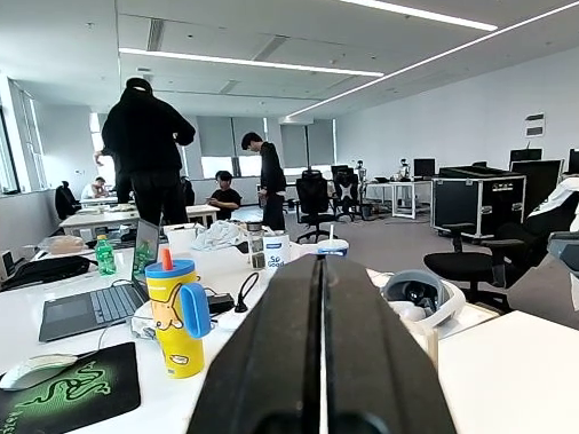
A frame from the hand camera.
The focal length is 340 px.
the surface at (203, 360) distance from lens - 0.67 meters
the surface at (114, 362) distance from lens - 0.73 meters
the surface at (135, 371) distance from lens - 0.68 meters
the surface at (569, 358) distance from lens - 0.57 meters
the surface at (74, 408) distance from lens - 0.59 meters
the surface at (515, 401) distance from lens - 0.48 meters
